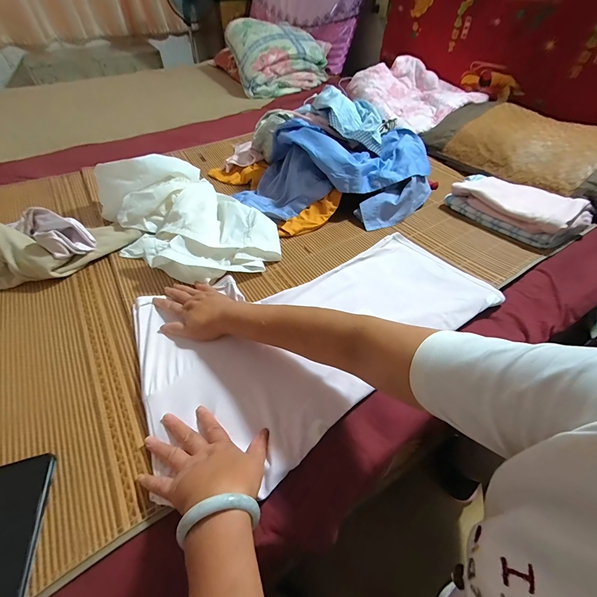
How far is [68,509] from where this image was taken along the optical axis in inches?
13.65

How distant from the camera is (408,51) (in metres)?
1.280

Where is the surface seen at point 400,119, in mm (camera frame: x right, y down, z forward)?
(373, -655, 1100)

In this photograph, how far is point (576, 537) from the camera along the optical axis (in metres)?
0.195

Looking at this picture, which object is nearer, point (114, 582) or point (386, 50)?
point (114, 582)

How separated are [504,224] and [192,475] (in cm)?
76.9

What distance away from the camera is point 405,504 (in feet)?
2.630

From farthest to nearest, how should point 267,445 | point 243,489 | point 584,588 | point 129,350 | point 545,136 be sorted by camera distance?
point 545,136, point 129,350, point 267,445, point 243,489, point 584,588

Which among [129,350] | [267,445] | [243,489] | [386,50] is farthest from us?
[386,50]

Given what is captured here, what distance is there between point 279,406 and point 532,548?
29.3cm

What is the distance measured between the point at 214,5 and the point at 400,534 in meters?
3.000

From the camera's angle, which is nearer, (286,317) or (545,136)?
(286,317)

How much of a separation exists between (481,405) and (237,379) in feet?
1.062

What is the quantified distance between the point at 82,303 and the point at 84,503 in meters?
0.348

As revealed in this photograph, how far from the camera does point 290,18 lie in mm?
1773

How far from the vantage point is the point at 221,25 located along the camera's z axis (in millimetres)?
2152

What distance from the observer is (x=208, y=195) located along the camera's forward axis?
0.724 meters

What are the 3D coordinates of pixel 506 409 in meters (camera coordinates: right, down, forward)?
(0.160, 0.086, 0.232)

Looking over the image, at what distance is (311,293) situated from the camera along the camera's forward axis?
57.1 centimetres

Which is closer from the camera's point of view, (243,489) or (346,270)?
(243,489)

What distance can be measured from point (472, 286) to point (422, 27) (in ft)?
4.062

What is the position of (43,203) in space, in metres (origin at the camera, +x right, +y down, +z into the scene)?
(-0.658, -0.246, 0.778)

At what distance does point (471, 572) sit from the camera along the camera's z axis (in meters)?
0.258
